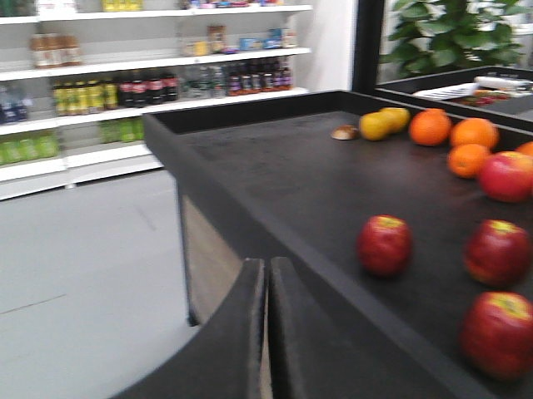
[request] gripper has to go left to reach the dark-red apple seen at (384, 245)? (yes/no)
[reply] No
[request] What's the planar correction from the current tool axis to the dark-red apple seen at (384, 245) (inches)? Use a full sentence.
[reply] In the gripper frame, pointing the fingers straight at the dark-red apple seen at (384, 245) calls for a shift of 6.1 in to the right and 7.4 in down.
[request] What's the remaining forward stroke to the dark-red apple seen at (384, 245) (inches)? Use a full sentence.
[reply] Along the gripper's pointing direction, the dark-red apple seen at (384, 245) lies ahead of the fingertips by 14.2 in.
